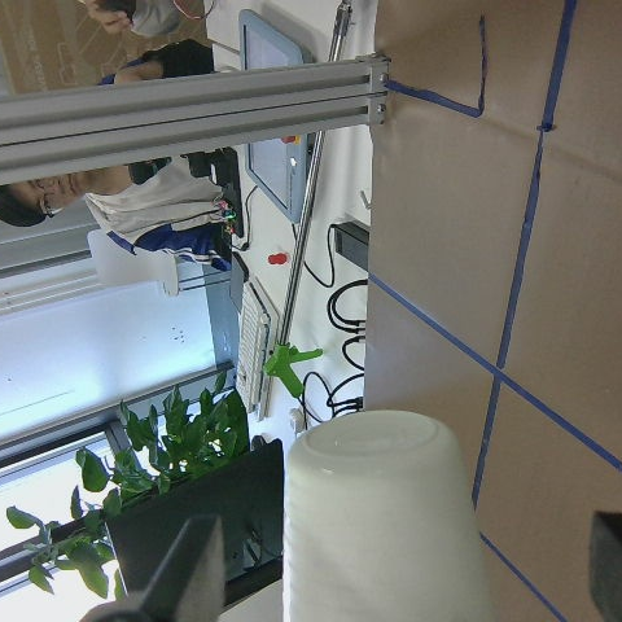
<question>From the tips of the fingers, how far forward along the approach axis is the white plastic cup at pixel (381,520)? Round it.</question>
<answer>1 centimetre.</answer>
